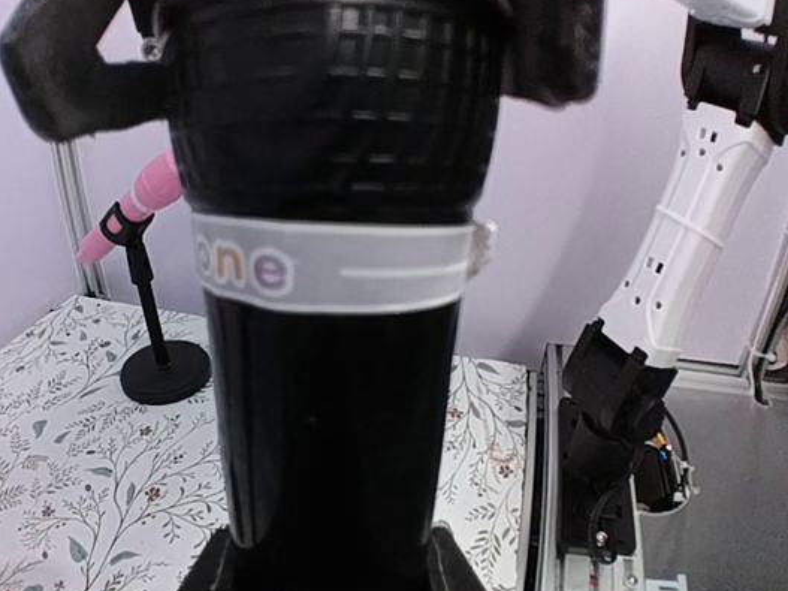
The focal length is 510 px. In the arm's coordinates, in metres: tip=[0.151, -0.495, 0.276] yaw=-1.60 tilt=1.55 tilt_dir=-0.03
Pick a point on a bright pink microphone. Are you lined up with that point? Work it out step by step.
Bright pink microphone: pixel (156, 189)
Going straight down, the gripper lands: below the image
Offset right in the image: about -0.156 m
Offset up in the image: about 0.363 m
Image right, in the arm's axes = (cos(yaw), sin(yaw)) = (cos(-1.60), sin(-1.60)) = (-0.029, -1.000)
Image up, in the arm's axes = (-sin(yaw), cos(yaw)) = (1.000, -0.029)
Move = offset right * image right + offset up * image up = -0.156 * (-0.029, -1.000) + 0.363 * (1.000, -0.029) = (0.368, 0.145) m
New position = tip + move = (0.151, -0.495) + (0.368, 0.145) = (0.519, -0.350) m
Distance to move = sqrt(0.368^2 + 0.145^2) = 0.396 m
Lined up (within 0.02 m)? 0.396 >= 0.02, so no
